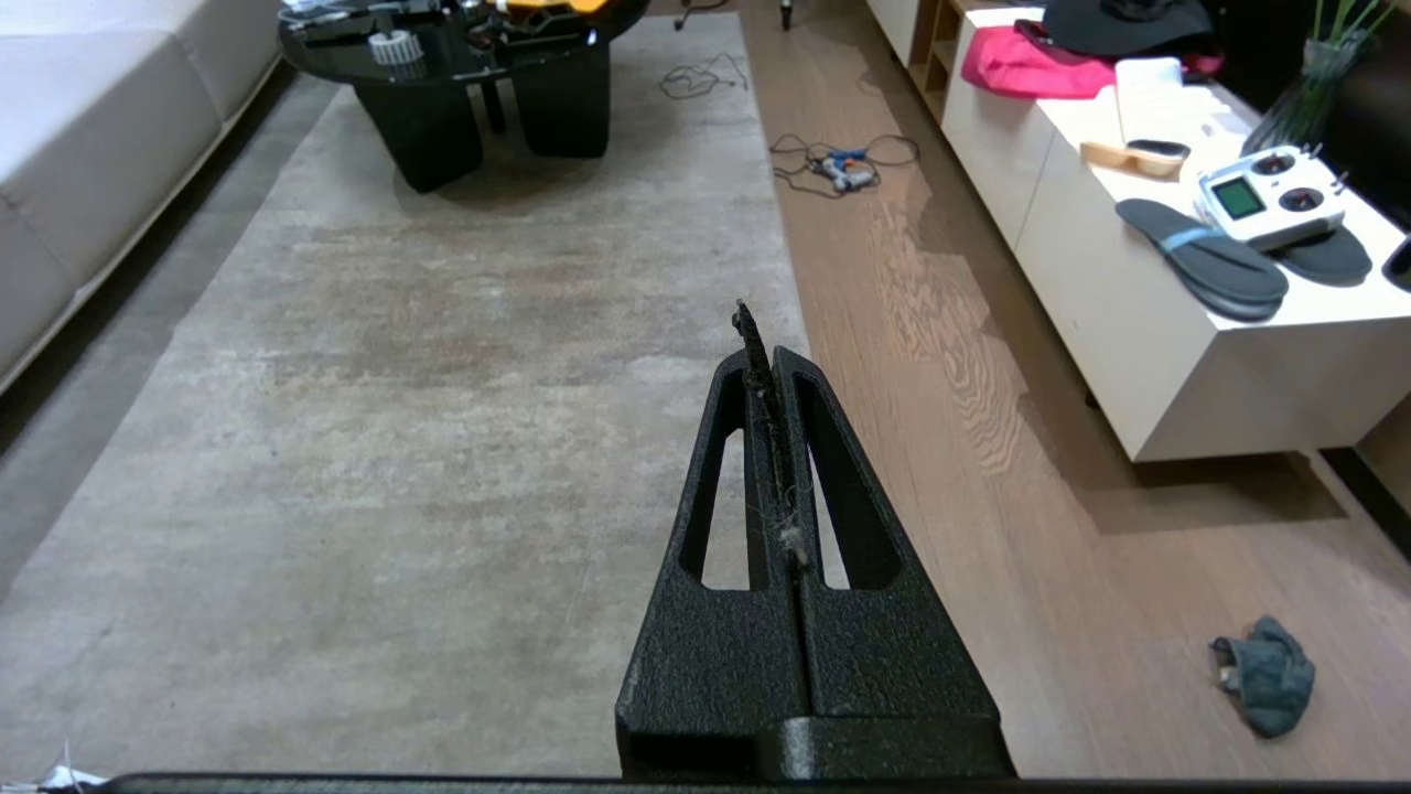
<question>If arms enter from the left and right edges of the photo and the nearer arm always does the grasp, should the left arm take the dark grey-teal cloth near (x=1271, y=676)?</question>
<answer>no</answer>
<question>Cutting the print down the middle and keeping only the left piece, would you still have most of the dark grey-teal cloth near (x=1271, y=676)?</question>
<answer>no</answer>
